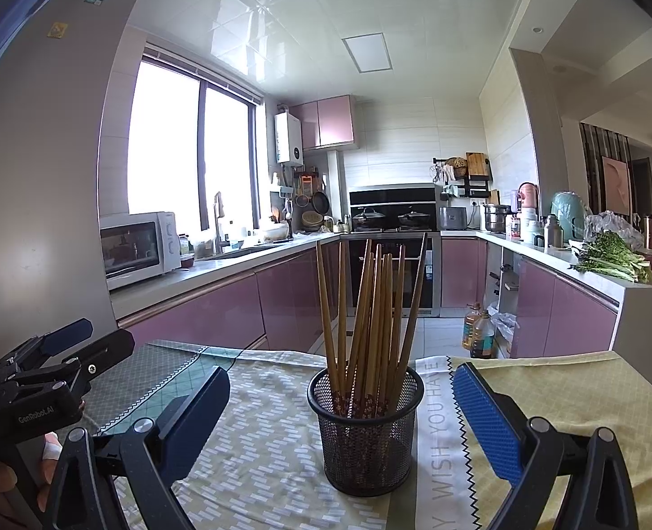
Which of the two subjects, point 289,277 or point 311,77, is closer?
point 289,277

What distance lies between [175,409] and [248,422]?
243 millimetres

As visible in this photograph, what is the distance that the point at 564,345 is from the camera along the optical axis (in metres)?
0.61

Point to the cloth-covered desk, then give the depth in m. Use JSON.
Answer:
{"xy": [266, 466], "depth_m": 0.207}

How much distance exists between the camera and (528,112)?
1222mm

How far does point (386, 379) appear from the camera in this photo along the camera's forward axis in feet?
0.68

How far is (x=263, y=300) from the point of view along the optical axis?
128.7 cm

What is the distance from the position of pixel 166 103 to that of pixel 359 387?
1.94m

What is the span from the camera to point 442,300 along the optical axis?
2.29 meters

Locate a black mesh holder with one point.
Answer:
[366,430]

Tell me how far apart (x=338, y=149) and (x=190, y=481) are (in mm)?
2980

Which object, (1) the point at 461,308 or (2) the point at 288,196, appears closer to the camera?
(1) the point at 461,308

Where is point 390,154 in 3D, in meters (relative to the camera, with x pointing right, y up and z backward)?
(0.673, 1.192, -2.719)

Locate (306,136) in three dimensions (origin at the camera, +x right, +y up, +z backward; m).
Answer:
(-0.215, 1.355, -2.681)

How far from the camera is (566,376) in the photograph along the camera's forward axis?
0.24 meters

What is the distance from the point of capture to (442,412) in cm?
25.6

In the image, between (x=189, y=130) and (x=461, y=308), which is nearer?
(x=189, y=130)

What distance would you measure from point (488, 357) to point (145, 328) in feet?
5.96

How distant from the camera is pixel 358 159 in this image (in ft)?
9.31
